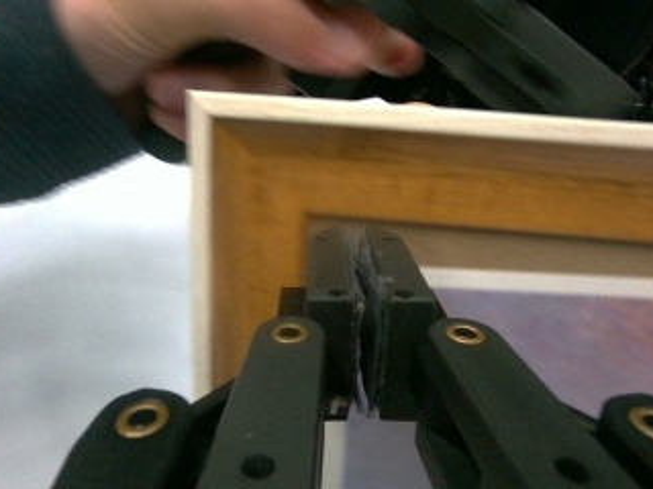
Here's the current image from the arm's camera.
Q: How far into the scene is the spot at pixel (x=566, y=60), counting from the camera, in centimetres? Just the number.
A: 11.7
Q: Would the spot at pixel (x=162, y=288) be more than 73 centimeters from the camera in this shot?
A: No
Q: The spot at pixel (x=54, y=227) to the spot at pixel (x=147, y=251), how far, in centimetres? Just the number.
A: 8.5
Q: Which sits in front relative to the camera, the spot at pixel (x=54, y=227) or the spot at pixel (x=572, y=453)?
A: spot at pixel (x=572, y=453)
Q: Which one is deeper in the image, the spot at pixel (x=147, y=251) or the spot at pixel (x=143, y=343)?
A: spot at pixel (x=147, y=251)
Q: What is the distance between the camera and the spot at pixel (x=162, y=204), in centimetres? Just the number.
A: 37.7
